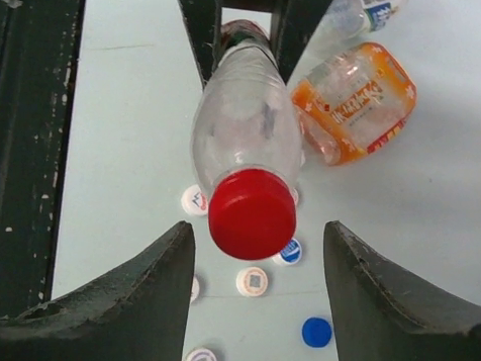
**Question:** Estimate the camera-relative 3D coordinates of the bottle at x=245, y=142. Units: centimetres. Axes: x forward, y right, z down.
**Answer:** [16.7, -0.6, -1.4]

